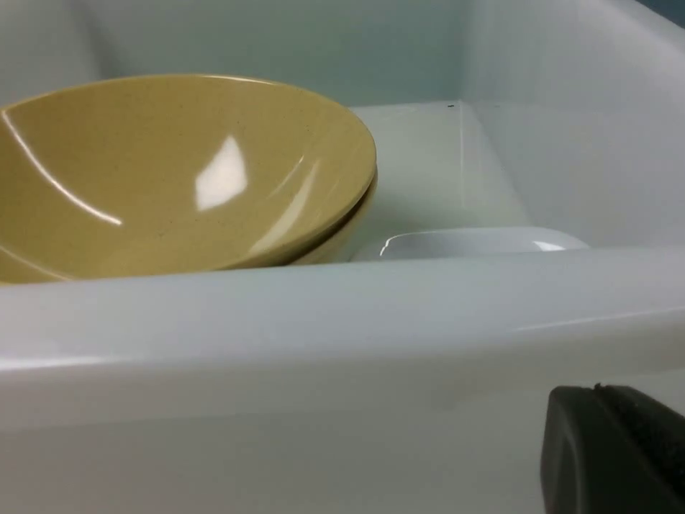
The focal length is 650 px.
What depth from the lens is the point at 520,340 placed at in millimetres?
142

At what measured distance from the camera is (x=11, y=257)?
33.2cm

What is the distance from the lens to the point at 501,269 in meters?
0.154

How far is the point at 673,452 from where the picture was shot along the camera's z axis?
0.091 m

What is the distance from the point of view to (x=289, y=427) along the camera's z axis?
16.3 centimetres

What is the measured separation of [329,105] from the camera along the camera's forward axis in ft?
1.165

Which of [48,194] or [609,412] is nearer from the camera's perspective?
[609,412]

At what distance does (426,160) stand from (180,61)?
228 mm

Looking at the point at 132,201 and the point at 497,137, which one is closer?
the point at 132,201

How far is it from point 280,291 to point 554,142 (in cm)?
28.3

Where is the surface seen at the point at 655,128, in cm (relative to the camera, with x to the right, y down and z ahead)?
(13.2, -5.4, 27.3)

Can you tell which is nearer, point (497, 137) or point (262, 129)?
point (262, 129)

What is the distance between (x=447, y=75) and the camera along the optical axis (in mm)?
578

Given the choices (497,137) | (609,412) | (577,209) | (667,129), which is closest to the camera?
(609,412)

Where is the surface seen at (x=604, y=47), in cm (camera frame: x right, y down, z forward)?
(13.0, -10.3, 32.2)

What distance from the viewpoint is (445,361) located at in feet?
0.466

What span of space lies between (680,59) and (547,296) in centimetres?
16.9

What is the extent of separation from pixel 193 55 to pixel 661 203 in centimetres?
41.5

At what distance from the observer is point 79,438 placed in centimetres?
15.7

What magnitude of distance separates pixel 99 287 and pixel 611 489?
0.116 m

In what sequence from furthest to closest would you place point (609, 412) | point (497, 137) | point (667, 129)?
point (497, 137) > point (667, 129) > point (609, 412)

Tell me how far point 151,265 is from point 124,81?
108 mm

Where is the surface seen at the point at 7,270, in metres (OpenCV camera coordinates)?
(-0.162, 0.007, 0.319)
